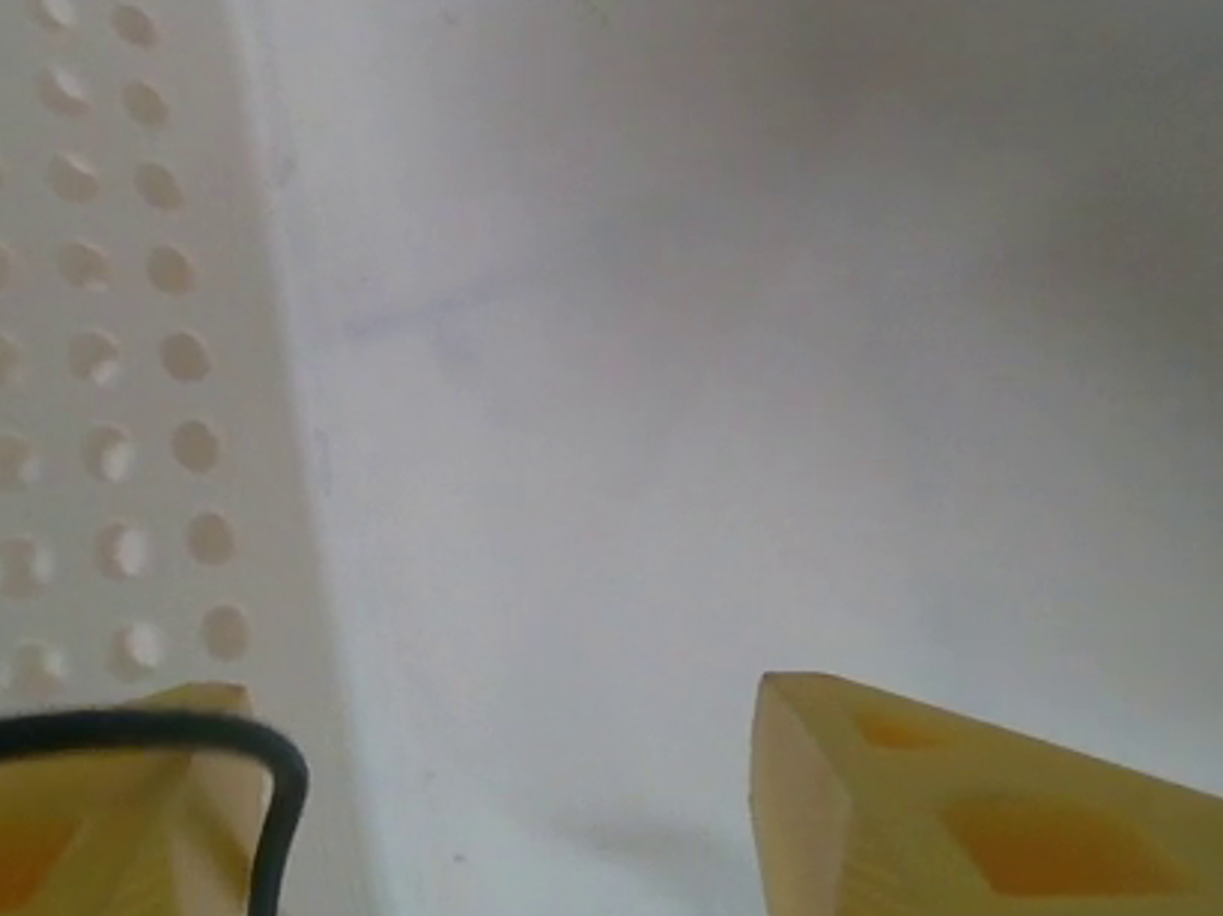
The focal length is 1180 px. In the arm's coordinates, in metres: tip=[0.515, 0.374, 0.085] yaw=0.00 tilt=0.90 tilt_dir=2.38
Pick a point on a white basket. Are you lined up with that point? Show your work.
White basket: at (514, 165)
Where the gripper would land if it went straight down: (850, 633)
Gap right in the image ~ -0.046 m
Gap up in the image ~ 0.063 m
Image right, in the arm's axes = (cos(yaw), sin(yaw)) = (cos(0.00), sin(0.00)) = (1.000, 0.000)
Image up, in the arm's axes = (-sin(yaw), cos(yaw)) = (0.000, 1.000)
Move = gap right * image right + gap up * image up = -0.046 * (1.000, 0.000) + 0.063 * (0.000, 1.000) = (-0.046, 0.063) m
Target = tip + move = (0.515, 0.374) + (-0.046, 0.063) = (0.469, 0.437) m
Distance to move = sqrt((-0.046)**2 + 0.063**2) = 0.078 m
Lined up (within 0.02 m)? 0.078 >= 0.02, so no
